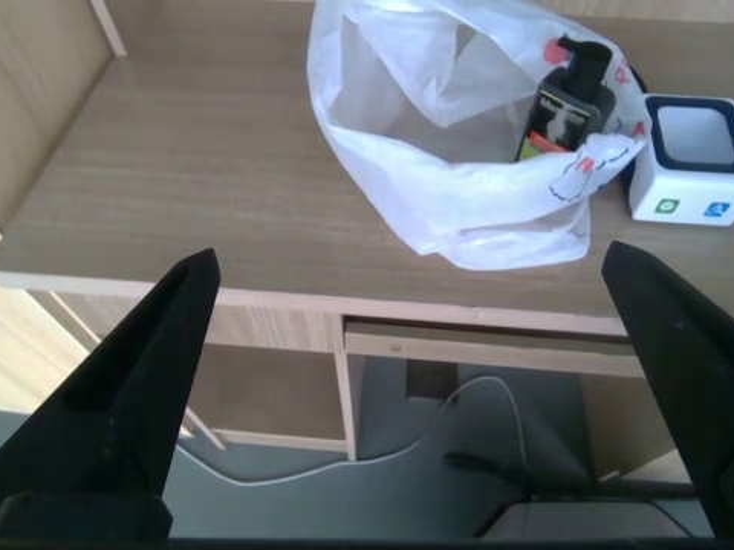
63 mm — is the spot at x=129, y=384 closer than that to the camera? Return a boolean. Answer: false
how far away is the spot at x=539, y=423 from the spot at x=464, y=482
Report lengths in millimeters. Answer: 210 mm
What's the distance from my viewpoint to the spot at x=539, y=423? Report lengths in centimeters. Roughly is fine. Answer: 108 cm
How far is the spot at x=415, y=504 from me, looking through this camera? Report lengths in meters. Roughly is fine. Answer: 0.99 m
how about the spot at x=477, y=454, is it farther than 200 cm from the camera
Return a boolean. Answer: false
